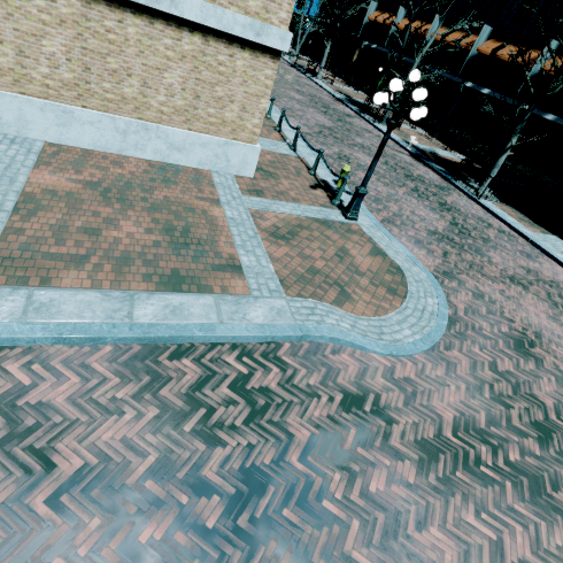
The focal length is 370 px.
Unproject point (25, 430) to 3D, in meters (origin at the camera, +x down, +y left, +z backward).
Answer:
(1.50, 2.57, -3.69)

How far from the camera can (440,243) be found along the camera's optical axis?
11.1 m

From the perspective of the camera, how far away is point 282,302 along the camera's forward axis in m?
6.30

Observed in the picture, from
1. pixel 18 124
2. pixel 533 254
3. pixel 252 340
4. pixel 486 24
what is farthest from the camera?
pixel 486 24

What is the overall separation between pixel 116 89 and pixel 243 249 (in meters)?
4.71

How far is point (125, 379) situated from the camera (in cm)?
446

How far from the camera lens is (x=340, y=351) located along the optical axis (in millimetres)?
6025

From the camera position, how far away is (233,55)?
8290 millimetres

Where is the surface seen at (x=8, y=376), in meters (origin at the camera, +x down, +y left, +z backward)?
(1.05, 3.02, -4.05)

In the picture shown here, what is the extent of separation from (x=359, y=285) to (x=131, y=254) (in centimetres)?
444

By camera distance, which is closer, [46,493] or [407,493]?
[46,493]

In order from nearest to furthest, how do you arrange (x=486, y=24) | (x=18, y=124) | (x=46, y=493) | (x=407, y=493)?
1. (x=46, y=493)
2. (x=407, y=493)
3. (x=18, y=124)
4. (x=486, y=24)

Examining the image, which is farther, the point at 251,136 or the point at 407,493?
the point at 251,136

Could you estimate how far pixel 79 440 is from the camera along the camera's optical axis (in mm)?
3773

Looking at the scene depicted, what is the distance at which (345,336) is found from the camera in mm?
6126

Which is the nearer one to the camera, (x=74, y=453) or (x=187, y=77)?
(x=74, y=453)

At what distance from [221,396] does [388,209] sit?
9263 millimetres

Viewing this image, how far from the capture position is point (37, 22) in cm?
700

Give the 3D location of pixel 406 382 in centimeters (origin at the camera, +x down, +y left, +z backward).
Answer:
(161, -200, -593)

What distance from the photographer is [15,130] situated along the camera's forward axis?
794 cm

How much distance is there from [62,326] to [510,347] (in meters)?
8.17

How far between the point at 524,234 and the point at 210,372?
1393cm

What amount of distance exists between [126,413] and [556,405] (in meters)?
7.20
